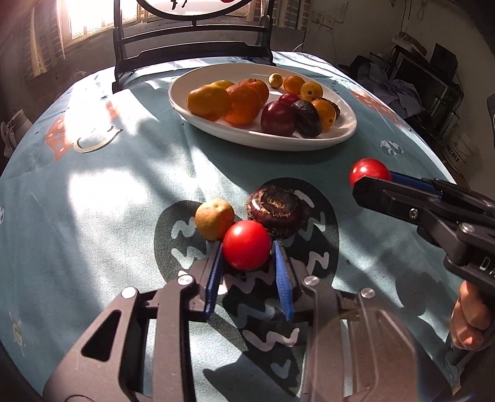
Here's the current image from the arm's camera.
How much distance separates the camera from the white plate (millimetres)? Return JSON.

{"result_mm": 151}

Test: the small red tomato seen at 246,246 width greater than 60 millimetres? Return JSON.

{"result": false}

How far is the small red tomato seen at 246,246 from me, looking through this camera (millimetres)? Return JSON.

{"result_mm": 107}

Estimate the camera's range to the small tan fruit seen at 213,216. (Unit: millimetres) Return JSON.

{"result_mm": 119}

